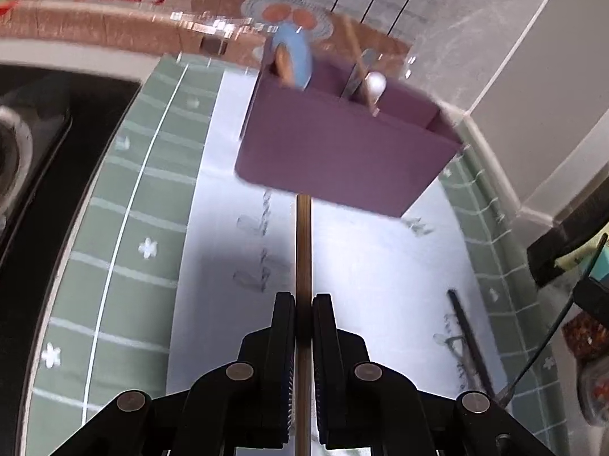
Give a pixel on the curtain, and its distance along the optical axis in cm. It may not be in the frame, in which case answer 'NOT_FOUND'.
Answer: NOT_FOUND
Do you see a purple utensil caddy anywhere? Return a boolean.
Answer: True
